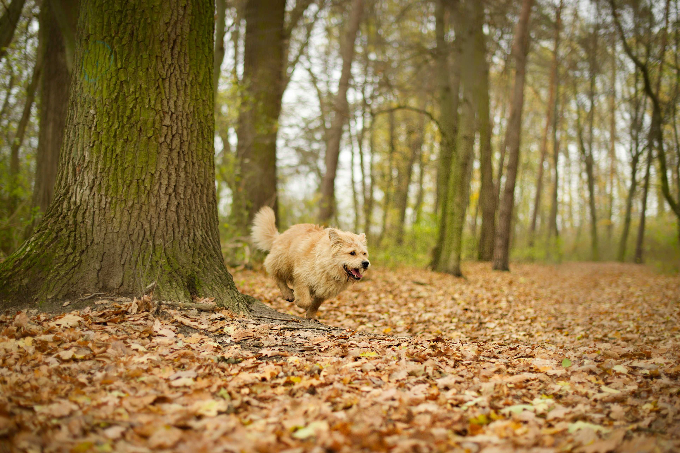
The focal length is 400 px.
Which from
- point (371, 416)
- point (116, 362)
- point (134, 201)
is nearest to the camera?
point (371, 416)

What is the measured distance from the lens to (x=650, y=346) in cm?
461

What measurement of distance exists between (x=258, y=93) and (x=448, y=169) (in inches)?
282

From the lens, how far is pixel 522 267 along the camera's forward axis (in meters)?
17.0

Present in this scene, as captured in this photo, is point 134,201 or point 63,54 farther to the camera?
point 63,54

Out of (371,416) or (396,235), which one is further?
(396,235)

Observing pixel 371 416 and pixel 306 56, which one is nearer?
pixel 371 416

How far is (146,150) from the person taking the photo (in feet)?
13.9

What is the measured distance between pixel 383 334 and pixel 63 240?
3.65 meters

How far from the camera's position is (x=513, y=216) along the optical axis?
93.4 ft

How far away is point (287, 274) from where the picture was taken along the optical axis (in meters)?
6.34

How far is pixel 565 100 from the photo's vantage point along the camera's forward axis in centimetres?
2358

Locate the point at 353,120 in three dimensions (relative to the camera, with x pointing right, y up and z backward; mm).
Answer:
(367, 2950, -10977)

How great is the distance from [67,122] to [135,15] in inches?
53.6

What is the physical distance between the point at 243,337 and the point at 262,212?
3.31 meters

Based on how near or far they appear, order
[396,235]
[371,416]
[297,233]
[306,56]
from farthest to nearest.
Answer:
1. [396,235]
2. [306,56]
3. [297,233]
4. [371,416]

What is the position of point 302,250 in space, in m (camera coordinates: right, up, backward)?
(-0.57, -0.36, -6.03)

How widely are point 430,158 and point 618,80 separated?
1163 cm

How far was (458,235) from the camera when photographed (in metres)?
11.6

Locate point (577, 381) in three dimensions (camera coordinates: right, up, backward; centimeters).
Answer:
(193, -126, -321)

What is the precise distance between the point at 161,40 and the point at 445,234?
9759 mm

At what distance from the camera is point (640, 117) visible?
1984cm

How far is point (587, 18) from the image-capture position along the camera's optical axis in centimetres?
1814
